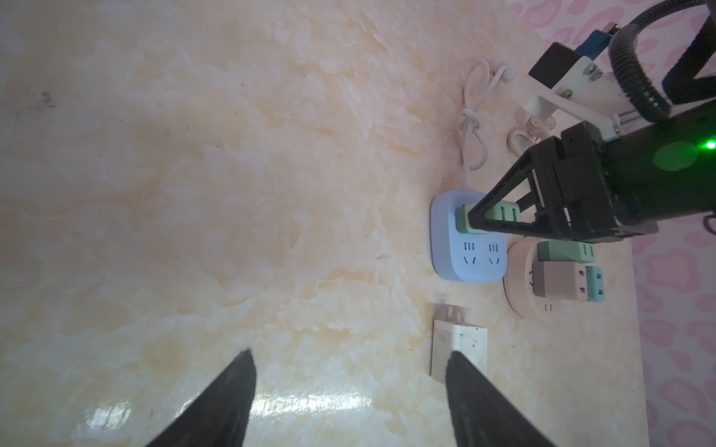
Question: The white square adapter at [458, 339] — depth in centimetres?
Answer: From the lens, the white square adapter at [458, 339] is about 25.0cm away.

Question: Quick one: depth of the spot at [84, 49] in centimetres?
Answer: The estimated depth of the spot at [84, 49] from the camera is 17.0cm.

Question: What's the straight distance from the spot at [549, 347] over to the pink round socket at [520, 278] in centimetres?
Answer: Measured point to point, the spot at [549, 347] and the pink round socket at [520, 278] are 14.3cm apart.

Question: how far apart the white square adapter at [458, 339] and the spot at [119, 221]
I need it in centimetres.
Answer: The white square adapter at [458, 339] and the spot at [119, 221] are 29.7cm apart.

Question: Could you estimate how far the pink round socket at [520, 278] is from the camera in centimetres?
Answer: Measured from the camera, the pink round socket at [520, 278] is 32.5cm away.

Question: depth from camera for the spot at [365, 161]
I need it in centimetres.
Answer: Relative to the camera, the spot at [365, 161] sits at a depth of 26.4cm.

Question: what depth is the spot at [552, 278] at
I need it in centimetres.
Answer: Looking through the camera, the spot at [552, 278] is about 30.7cm away.

